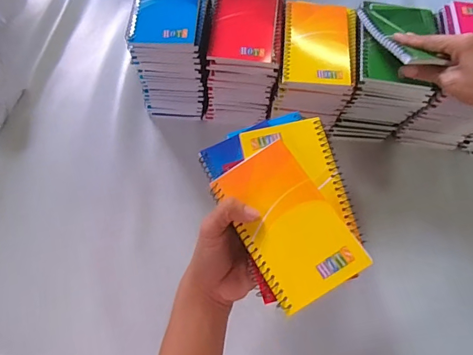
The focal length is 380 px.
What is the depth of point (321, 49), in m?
0.490
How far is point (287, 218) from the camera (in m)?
0.333
